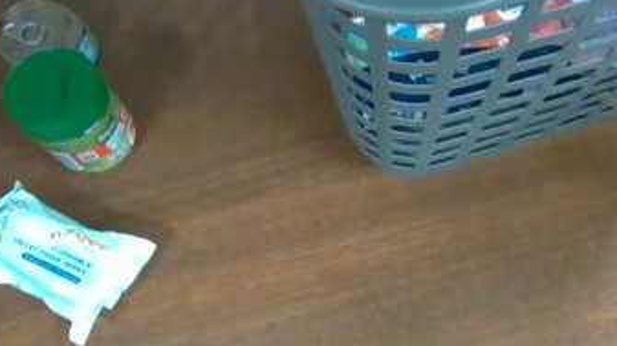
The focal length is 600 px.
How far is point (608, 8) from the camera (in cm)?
28.7
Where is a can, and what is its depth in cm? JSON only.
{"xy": [39, 26], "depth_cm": 49.4}
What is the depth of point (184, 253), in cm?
45.7
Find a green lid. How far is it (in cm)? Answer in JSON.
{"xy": [55, 94], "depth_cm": 41.5}
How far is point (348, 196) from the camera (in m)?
0.477
